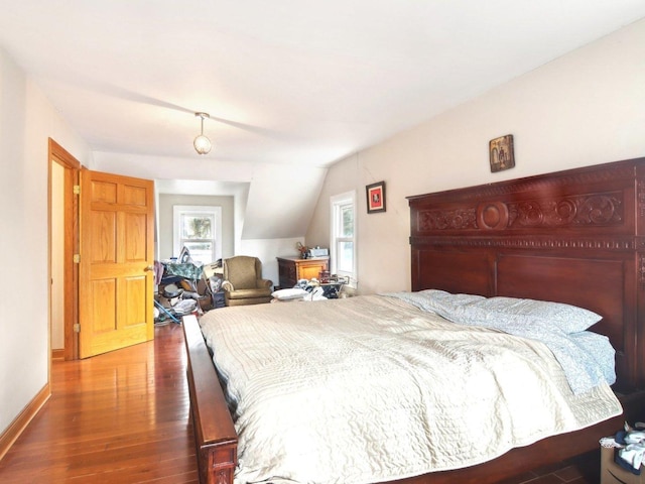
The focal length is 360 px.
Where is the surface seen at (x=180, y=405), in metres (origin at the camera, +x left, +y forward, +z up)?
(1.06, 2.67, -1.23)

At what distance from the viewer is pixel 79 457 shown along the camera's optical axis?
205 centimetres

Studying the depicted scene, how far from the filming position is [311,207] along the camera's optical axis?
20.9ft

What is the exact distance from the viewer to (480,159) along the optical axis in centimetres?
291

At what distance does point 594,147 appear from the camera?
2109mm

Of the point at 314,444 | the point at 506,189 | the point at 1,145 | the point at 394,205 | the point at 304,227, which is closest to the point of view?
the point at 314,444

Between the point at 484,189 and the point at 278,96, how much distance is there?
69.9 inches

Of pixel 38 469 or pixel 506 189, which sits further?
pixel 506 189

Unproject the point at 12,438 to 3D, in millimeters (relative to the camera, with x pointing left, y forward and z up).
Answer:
(1910, 2197, -1208)

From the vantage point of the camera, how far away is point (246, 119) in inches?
135

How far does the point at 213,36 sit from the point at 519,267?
2.42 m

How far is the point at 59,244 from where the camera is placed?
3811mm

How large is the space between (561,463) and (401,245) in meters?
2.26

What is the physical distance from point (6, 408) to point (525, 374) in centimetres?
291

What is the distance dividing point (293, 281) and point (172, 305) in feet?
6.37

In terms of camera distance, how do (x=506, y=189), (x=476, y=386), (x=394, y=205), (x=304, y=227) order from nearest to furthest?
(x=476, y=386), (x=506, y=189), (x=394, y=205), (x=304, y=227)

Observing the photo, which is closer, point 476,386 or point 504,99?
point 476,386

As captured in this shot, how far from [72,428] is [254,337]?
152cm

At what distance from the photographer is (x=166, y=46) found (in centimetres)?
210

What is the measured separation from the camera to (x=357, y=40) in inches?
81.3

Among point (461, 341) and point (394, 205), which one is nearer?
point (461, 341)

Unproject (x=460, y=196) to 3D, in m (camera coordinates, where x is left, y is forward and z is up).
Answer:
(-1.14, 2.95, 0.38)

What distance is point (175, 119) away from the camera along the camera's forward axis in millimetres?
3381
